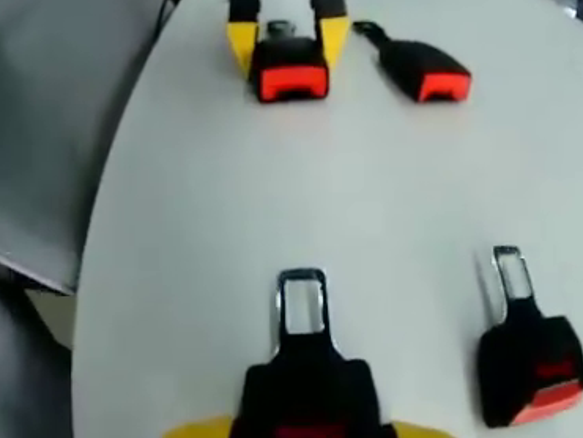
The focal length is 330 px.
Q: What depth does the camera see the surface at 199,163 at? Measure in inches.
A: 7.6in.
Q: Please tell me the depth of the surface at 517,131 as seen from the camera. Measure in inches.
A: 8.6in.
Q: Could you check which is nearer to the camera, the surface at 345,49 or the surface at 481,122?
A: The surface at 481,122.
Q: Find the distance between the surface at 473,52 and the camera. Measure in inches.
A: 11.6in.
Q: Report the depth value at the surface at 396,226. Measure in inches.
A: 6.5in.
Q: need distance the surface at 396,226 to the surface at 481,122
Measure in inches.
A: 5.2in.
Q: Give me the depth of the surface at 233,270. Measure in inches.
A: 6.0in.
